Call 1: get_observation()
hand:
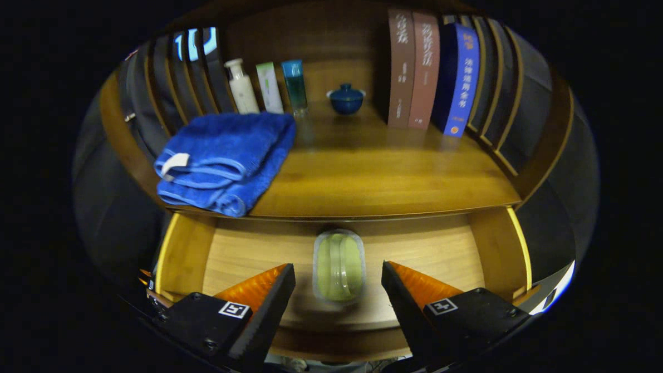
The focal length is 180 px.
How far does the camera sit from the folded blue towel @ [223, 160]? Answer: About 6.5 inches.
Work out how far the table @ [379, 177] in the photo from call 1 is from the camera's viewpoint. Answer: About 8.2 inches.
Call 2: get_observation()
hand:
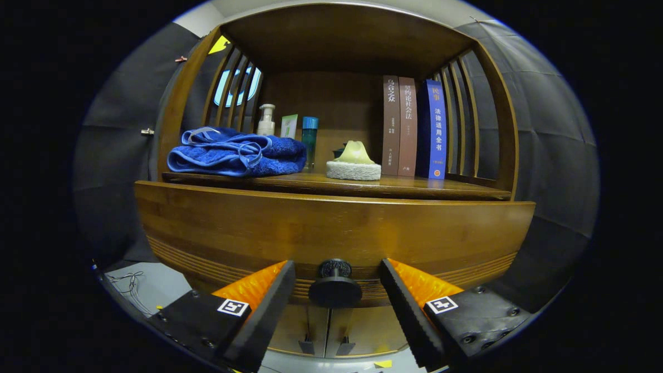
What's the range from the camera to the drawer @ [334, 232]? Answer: About 5.5 inches.
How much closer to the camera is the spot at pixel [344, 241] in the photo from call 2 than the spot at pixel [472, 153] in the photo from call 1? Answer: 3.5 inches.
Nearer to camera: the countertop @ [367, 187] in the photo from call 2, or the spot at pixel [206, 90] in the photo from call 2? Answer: The countertop @ [367, 187] in the photo from call 2.
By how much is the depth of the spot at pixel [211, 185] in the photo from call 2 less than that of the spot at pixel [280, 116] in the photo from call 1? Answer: 1.9 inches.
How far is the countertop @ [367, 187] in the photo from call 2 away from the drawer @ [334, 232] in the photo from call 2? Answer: About 2.4 inches.
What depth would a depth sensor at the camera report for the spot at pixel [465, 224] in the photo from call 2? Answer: About 5.4 inches.
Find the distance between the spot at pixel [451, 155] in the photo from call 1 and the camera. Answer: About 9.0 inches.
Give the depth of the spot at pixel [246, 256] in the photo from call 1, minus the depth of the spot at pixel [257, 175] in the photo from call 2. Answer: 2.7 inches.
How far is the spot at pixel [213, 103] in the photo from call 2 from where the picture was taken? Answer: About 10.7 inches.
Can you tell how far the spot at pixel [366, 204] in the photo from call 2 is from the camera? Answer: About 5.3 inches.
